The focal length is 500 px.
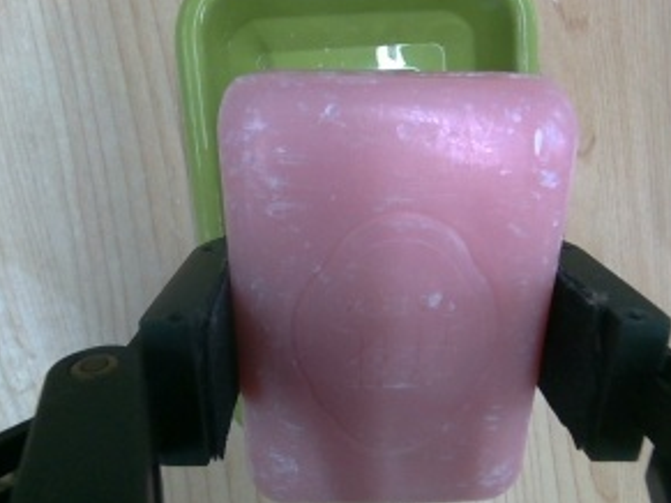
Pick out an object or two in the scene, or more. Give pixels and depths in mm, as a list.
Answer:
- pink soap bar (390, 326): 69 mm
- green soap dish (356, 24): 142 mm

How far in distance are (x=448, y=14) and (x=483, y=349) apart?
0.11m

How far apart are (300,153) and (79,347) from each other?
0.436 feet

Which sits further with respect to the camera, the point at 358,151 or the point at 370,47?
the point at 370,47

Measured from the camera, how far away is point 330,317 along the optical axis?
0.07m

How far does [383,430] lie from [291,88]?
0.05 m

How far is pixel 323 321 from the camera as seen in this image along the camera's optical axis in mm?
70

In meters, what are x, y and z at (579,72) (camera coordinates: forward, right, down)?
(0.166, 0.083, -0.060)

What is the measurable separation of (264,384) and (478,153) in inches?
1.79

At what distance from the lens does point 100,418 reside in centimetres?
5.7

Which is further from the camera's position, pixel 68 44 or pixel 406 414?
pixel 68 44

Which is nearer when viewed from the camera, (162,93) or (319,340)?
(319,340)

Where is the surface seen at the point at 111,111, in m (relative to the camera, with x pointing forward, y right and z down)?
(0.157, -0.069, -0.043)

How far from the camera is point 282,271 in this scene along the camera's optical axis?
0.07 m

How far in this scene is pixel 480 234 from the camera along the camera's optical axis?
6.5 cm

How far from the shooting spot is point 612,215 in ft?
0.56

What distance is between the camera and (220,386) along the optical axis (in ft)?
0.23

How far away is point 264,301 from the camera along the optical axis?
71 mm
